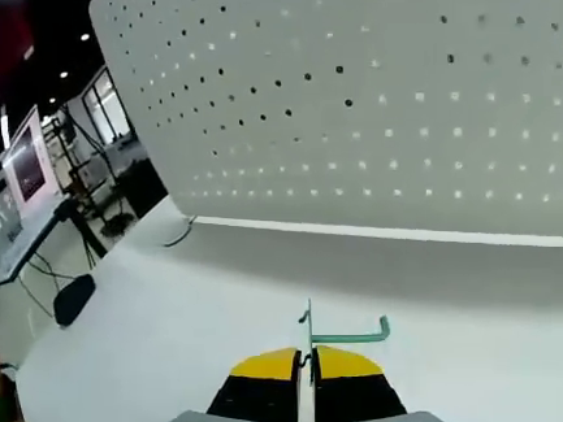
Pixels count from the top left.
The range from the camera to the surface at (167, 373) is 19.4 centimeters.
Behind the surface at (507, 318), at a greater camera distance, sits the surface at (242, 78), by 8.2 centimeters.
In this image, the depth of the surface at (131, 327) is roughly 25.5 centimeters.
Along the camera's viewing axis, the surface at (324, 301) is 20.9 centimeters out.
